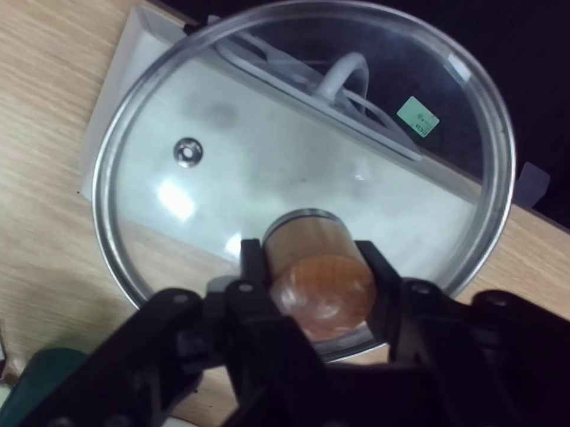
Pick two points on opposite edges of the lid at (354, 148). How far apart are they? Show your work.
Real span ≈ 16.5 cm
Opposite edges: (98, 158), (513, 142)
Span in the image = √((513 − 98)² + (158 − 142)²) = 415 px
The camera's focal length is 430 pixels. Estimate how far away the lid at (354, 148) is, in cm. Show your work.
Depth = focal length × real span / span in the image = 430 × 16.5 / 415 = 17.1 cm
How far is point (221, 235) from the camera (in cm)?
20.4
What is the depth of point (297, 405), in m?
0.074
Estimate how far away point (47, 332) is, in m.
0.310
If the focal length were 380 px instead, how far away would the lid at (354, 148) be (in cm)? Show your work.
Depth = focal length × real span / span in the image = 380 × 16.5 / 415 = 15.1 cm
